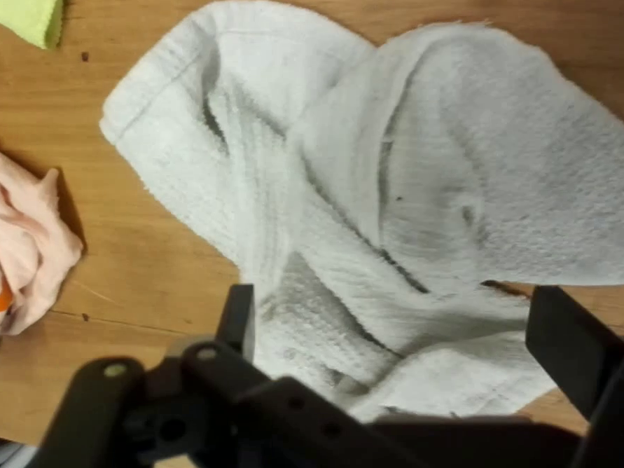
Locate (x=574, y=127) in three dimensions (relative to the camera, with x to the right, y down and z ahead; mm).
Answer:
(103, -42, 205)

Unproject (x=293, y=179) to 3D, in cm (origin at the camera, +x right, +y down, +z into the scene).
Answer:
(-0.9, -2.6, 24.2)

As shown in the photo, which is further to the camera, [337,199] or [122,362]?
[337,199]

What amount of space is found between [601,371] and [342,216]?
0.441 ft

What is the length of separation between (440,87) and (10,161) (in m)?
0.246

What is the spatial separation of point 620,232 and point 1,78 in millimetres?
316

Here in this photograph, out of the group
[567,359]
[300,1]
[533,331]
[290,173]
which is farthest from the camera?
[290,173]

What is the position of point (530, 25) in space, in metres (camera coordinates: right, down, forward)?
(0.082, -0.079, 0.197)

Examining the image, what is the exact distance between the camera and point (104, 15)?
0.243m

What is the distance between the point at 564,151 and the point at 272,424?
17.6 cm

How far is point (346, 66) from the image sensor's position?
0.712 feet

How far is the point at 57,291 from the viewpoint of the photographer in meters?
0.343

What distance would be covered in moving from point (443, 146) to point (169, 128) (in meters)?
0.130

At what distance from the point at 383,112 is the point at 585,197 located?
9.0cm

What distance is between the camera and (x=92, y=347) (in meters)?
0.367

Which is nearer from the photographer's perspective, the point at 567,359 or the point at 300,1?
the point at 567,359

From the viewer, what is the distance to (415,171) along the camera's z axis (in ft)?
0.736

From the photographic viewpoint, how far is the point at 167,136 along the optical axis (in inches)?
9.93

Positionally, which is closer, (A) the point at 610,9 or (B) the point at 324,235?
(A) the point at 610,9

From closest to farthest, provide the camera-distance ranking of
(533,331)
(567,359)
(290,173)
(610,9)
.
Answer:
(567,359)
(533,331)
(610,9)
(290,173)

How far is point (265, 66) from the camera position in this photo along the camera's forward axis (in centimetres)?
22.7

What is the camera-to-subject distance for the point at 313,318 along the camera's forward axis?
26.1 cm

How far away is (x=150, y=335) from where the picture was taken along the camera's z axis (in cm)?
34.4
